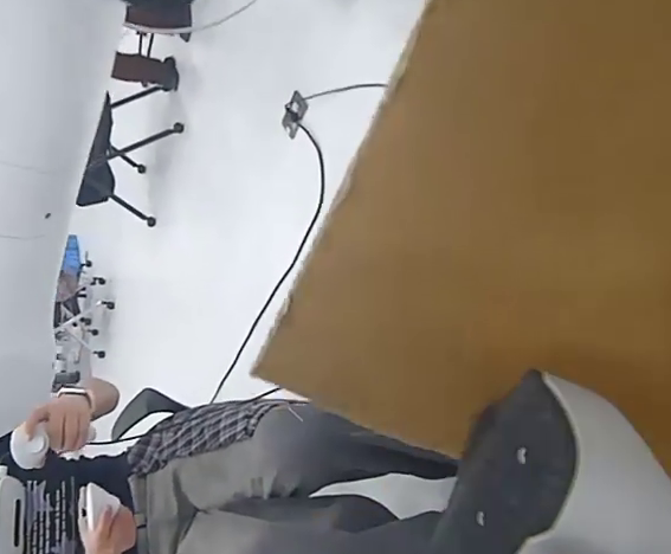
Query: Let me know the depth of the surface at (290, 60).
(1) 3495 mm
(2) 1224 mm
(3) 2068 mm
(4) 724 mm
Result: (3) 2068 mm
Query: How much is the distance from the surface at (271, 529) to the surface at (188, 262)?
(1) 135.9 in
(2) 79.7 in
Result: (2) 79.7 in
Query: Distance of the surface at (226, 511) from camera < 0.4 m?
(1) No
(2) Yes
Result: (1) No
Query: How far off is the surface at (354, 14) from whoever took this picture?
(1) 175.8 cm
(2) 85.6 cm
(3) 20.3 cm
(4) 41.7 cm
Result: (1) 175.8 cm
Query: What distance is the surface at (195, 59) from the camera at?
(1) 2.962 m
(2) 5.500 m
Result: (1) 2.962 m
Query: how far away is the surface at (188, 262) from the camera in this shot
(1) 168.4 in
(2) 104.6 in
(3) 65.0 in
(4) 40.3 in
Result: (2) 104.6 in
